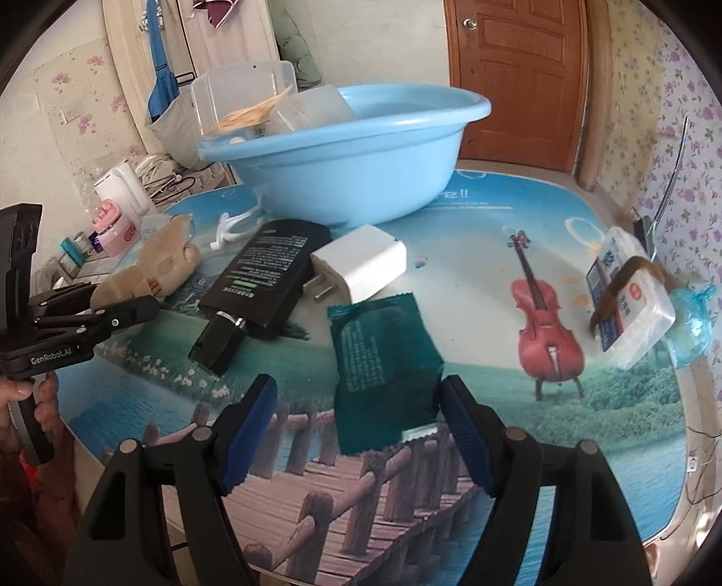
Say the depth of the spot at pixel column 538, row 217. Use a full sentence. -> In this image, the depth of the spot at pixel column 538, row 217 is roughly 20.2 cm.
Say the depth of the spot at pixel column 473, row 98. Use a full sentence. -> In this image, the depth of the spot at pixel column 473, row 98 is roughly 17.2 cm.
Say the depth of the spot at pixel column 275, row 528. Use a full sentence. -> In this image, the depth of the spot at pixel column 275, row 528 is roughly 8.8 cm.
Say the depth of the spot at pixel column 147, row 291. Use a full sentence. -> In this image, the depth of the spot at pixel column 147, row 291 is roughly 16.0 cm.
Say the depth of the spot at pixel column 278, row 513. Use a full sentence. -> In this image, the depth of the spot at pixel column 278, row 513 is roughly 9.3 cm.
